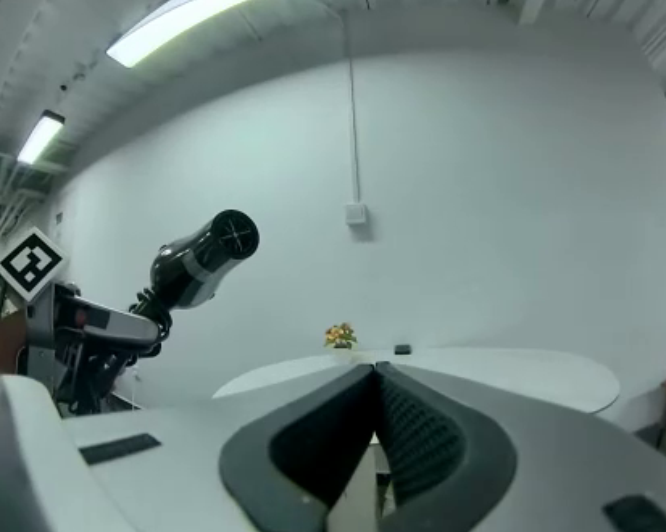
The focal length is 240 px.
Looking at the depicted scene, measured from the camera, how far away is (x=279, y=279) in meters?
1.104

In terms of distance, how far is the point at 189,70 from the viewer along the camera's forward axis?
1345 mm

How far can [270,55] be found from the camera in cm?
113.0

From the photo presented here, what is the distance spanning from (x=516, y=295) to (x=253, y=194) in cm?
124.9

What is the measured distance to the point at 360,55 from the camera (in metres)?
0.966

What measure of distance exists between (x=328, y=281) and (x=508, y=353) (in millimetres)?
779

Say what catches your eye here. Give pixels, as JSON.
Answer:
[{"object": "hair dryer", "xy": [200, 257]}]

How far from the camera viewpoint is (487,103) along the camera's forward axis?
0.795 m

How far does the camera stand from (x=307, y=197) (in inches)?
41.60

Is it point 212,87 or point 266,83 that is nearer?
point 266,83

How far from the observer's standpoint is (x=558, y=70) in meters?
0.656

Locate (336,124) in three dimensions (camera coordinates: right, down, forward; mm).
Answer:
(1, -641, 1010)

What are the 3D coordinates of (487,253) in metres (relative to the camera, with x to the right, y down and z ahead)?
(0.598, -0.040, 0.831)

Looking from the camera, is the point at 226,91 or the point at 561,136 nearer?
the point at 561,136

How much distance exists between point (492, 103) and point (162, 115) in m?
2.062

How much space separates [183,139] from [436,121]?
4.804 feet

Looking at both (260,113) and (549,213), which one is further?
(260,113)

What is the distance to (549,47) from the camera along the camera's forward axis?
0.654 meters
